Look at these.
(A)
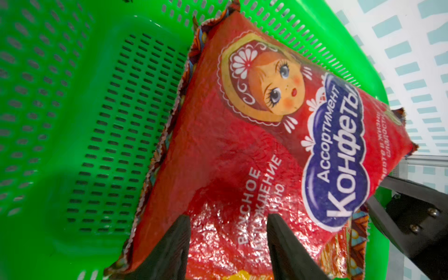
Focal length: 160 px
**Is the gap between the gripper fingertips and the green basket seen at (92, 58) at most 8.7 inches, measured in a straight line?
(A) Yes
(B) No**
A

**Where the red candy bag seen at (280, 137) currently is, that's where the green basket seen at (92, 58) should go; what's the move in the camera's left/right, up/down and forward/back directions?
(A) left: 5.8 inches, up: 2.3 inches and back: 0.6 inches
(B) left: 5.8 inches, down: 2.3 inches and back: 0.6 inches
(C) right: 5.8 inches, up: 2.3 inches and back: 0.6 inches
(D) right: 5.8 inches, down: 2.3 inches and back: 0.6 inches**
D

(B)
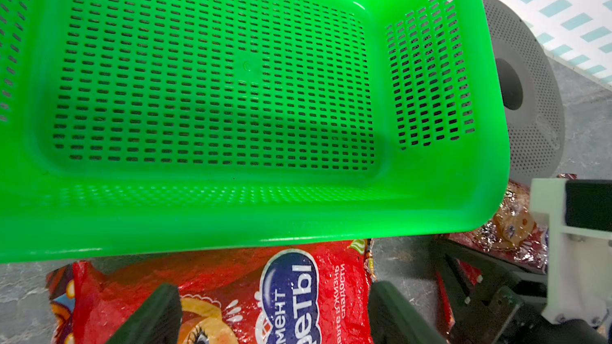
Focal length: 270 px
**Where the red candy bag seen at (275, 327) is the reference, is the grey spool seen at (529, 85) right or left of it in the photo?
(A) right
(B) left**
A

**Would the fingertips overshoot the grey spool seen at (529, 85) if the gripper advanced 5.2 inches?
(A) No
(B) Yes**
A

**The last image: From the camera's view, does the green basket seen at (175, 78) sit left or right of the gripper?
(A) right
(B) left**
B

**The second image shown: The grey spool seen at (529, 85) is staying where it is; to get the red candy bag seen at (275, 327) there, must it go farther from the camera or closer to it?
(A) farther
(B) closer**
A

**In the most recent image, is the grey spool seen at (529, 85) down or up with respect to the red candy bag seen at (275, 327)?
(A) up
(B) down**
A

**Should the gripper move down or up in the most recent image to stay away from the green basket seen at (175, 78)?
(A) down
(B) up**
A

